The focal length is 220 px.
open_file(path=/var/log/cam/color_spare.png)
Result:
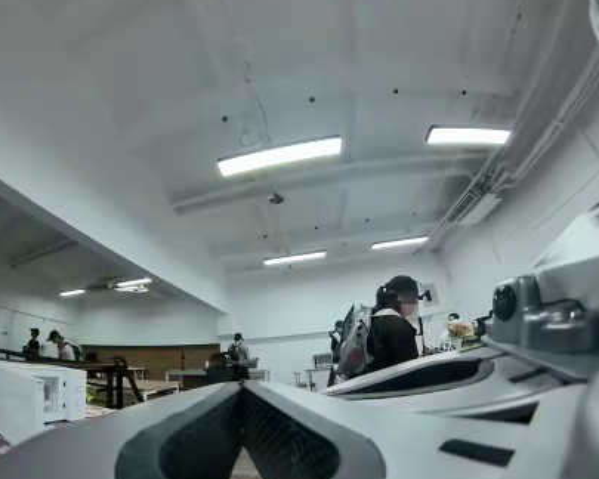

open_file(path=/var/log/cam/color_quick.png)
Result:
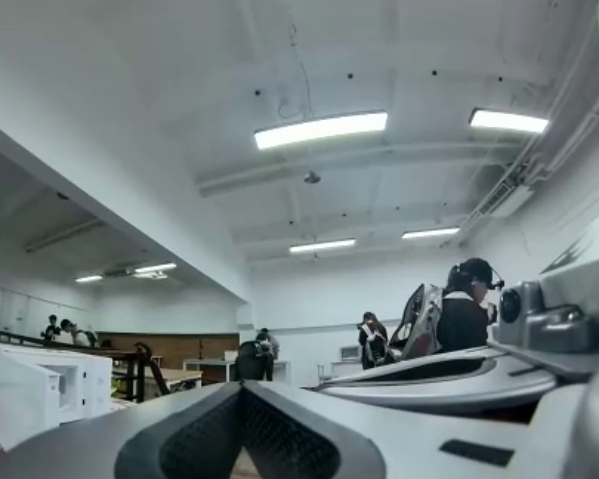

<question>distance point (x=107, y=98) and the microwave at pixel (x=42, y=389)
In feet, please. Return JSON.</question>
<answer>{"result_ft": 8.2}</answer>
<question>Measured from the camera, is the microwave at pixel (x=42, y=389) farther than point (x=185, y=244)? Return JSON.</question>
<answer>{"result": false}</answer>
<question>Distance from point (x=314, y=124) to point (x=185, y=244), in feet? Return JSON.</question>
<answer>{"result_ft": 6.7}</answer>
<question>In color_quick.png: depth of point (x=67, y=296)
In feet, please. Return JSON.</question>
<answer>{"result_ft": 12.4}</answer>
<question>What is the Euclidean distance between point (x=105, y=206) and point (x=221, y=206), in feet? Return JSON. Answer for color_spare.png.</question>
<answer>{"result_ft": 6.0}</answer>
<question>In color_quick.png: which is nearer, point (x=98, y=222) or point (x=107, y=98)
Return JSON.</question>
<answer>{"result": "point (x=107, y=98)"}</answer>
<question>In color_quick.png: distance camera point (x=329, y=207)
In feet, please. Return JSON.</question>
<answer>{"result_ft": 14.4}</answer>
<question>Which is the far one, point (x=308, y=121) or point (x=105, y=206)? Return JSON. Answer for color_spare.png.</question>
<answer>{"result": "point (x=308, y=121)"}</answer>
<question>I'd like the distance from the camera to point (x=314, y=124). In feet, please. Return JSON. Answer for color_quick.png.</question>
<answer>{"result_ft": 6.4}</answer>
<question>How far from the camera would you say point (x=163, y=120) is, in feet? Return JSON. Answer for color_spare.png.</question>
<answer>{"result_ft": 7.5}</answer>
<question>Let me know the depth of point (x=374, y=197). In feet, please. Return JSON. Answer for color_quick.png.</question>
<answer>{"result_ft": 14.0}</answer>
